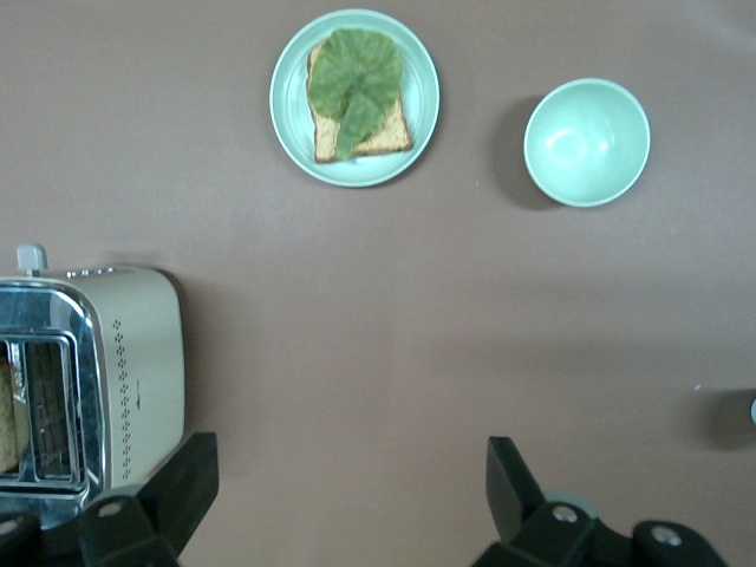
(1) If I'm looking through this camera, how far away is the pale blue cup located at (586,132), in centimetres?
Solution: Approx. 52.8cm
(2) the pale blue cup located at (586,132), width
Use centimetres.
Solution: Approx. 13.2cm
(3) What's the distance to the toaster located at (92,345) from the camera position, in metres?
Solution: Approx. 0.419m
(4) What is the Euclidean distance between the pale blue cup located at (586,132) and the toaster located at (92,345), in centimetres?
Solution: Approx. 56.7cm
